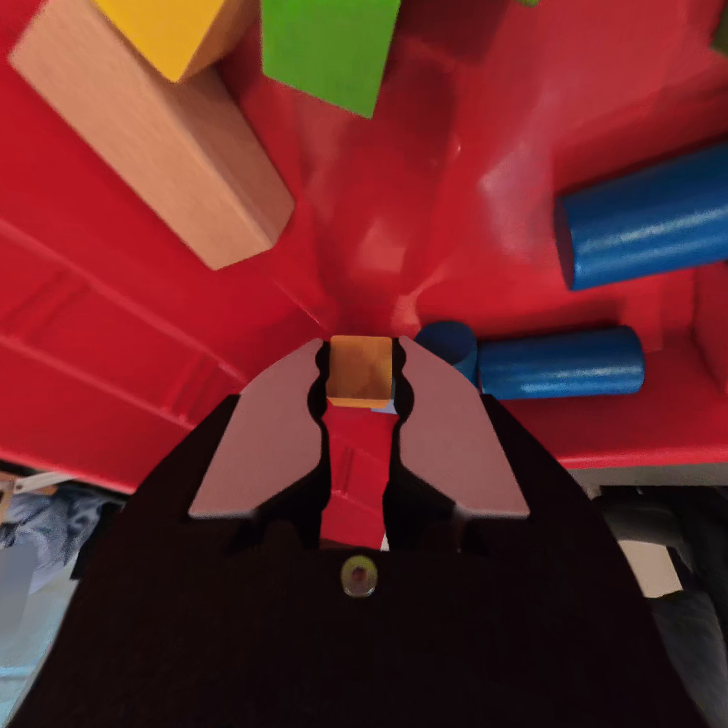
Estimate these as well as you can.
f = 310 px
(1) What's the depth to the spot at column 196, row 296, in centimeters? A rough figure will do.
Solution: roughly 12 centimeters
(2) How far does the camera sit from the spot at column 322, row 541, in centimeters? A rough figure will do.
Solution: roughly 15 centimeters
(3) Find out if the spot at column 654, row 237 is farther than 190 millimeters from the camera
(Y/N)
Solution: N
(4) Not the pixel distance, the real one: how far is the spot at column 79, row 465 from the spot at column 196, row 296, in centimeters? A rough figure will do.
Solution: roughly 7 centimeters
